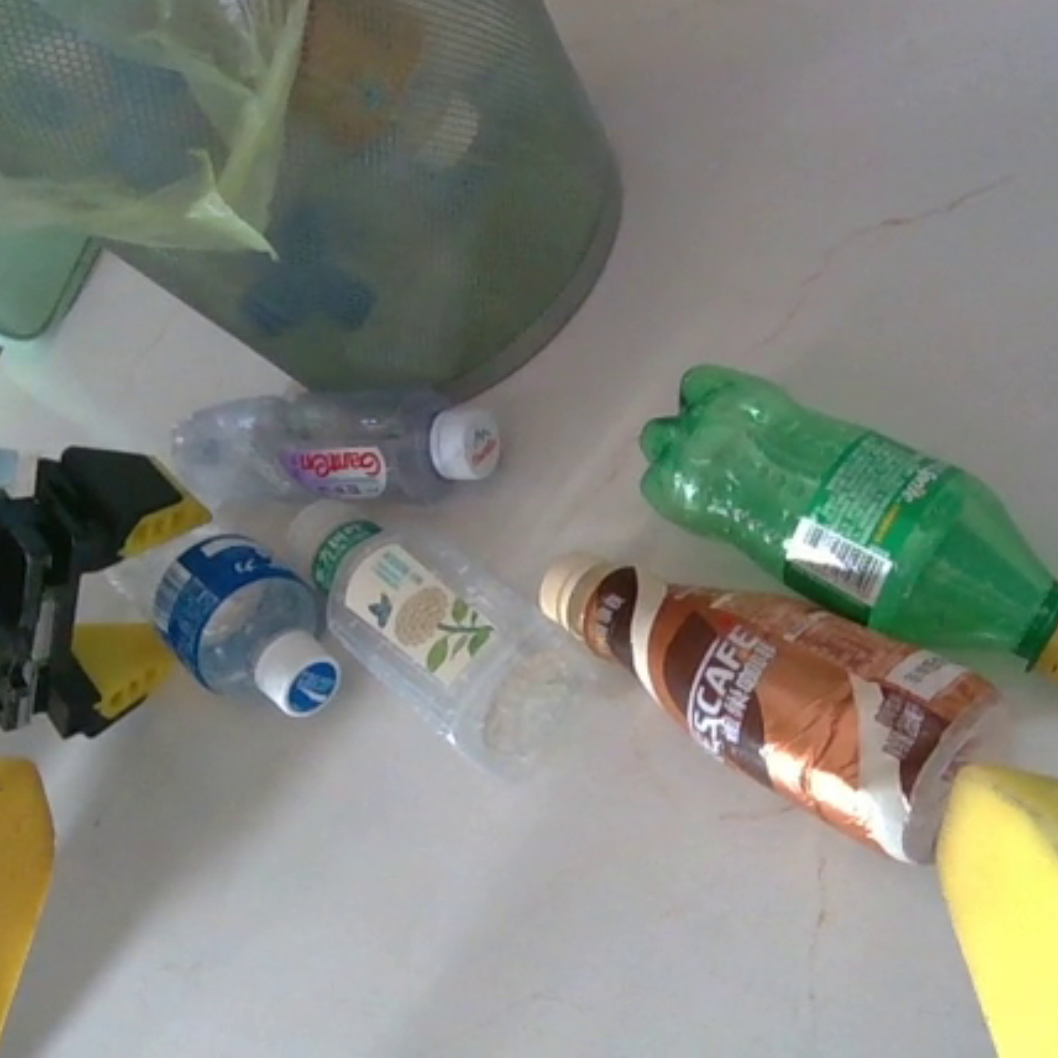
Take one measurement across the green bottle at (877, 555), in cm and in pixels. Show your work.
Real size ≈ 5.6 cm
Edges: (849, 617), (923, 455)
Size in pixels = sqrt((923 - 849)^2 + (617 - 455)^2) = 178 px
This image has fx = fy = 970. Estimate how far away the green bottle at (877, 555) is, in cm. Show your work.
Distance from the camera = focal length * real size / size in pixels = 970 * 5.6 / 178 = 30.5 cm
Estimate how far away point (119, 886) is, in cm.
45.4
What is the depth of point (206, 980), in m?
0.407
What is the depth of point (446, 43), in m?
0.358
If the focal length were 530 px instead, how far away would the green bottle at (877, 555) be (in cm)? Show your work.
Distance from the camera = focal length * real size / size in pixels = 530 * 5.6 / 178 = 16.7 cm
